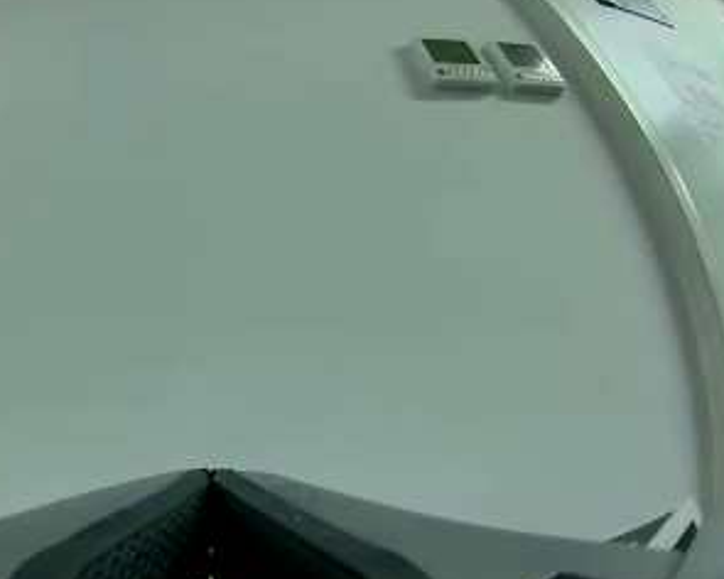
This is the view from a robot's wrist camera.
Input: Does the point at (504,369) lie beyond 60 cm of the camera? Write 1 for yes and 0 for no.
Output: 0
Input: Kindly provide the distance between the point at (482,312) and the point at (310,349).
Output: Roughly 15.3 cm.
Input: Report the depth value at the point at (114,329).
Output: Roughly 25.0 cm.
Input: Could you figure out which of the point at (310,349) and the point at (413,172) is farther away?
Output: The point at (413,172).
